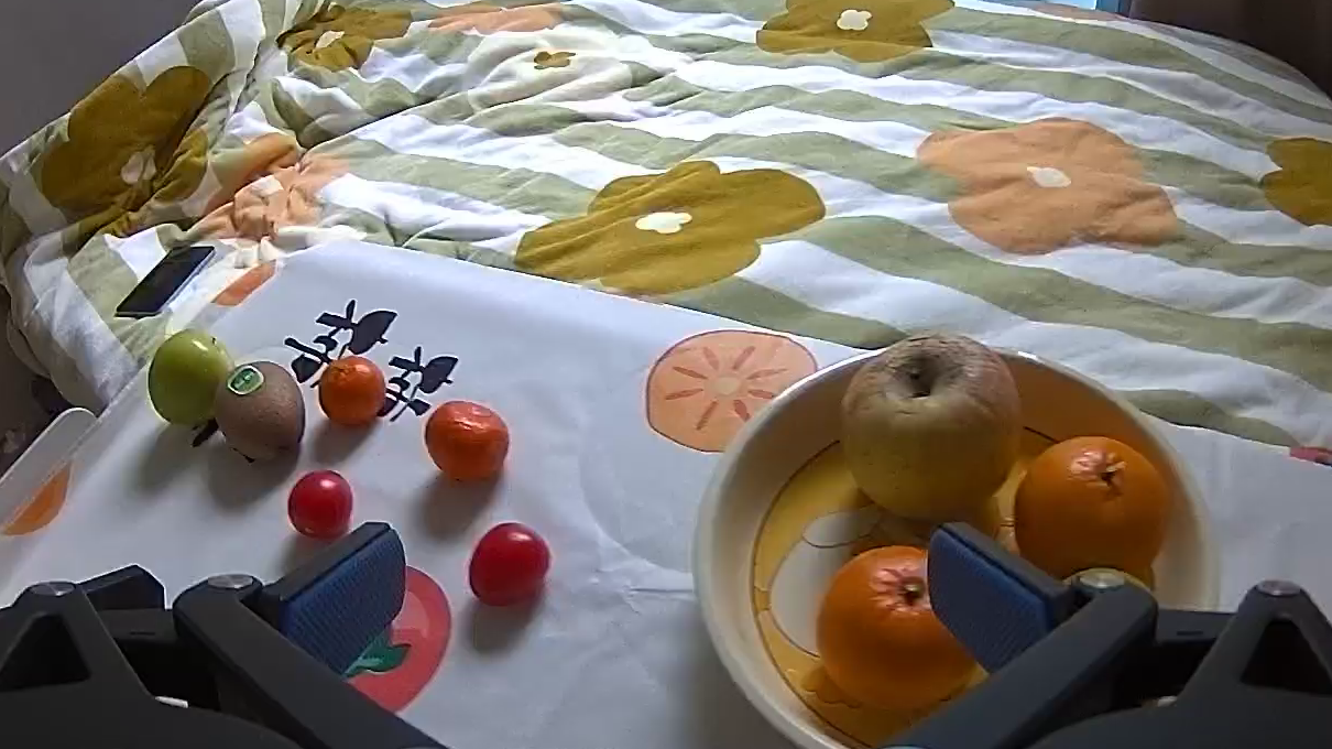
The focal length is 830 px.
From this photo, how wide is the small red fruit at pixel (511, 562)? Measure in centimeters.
3.1 centimeters.
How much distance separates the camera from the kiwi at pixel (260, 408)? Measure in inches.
15.2 inches.
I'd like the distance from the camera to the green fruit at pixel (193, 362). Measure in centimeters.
40.4 centimeters.
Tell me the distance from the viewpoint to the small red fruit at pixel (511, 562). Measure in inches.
12.3 inches.
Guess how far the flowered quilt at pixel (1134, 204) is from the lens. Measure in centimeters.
74.7 centimeters.
